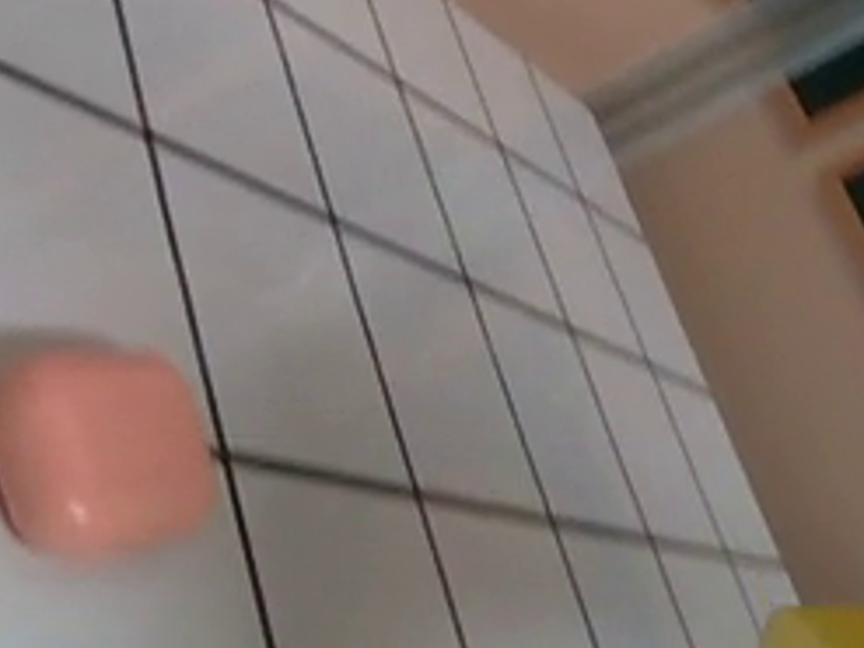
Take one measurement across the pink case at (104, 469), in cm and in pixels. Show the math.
True size ~ 4.4 cm
Edges: (71, 348), (127, 550)
Apparent size = sqrt((127 - 71)**2 + (550 - 348)**2) = 210 px
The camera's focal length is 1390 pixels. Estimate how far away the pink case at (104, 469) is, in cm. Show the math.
Distance from the camera = focal length * true size / apparent size = 1390 * 4.4 / 210 = 29.1 cm
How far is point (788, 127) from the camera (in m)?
0.881
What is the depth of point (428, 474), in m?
0.447
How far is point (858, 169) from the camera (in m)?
0.848
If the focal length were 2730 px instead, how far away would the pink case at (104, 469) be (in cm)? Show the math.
Distance from the camera = focal length * true size / apparent size = 2730 * 4.4 / 210 = 57.2 cm
